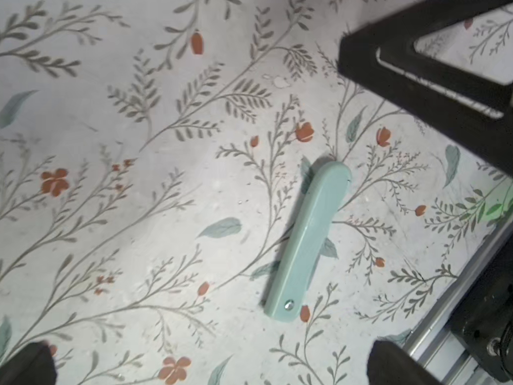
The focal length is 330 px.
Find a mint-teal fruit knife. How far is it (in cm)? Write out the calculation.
Location: (333, 179)
Edges: (276, 319), (338, 162)
Size in the image = √((338 - 276)² + (319 - 162)²) = 169 px
True size ≈ 9.3 cm
Depth = focal length × true size / size in the image = 330 × 9.3 / 169 = 18.2 cm
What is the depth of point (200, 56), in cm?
17.7
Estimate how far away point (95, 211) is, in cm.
17.3
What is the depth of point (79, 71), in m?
0.17
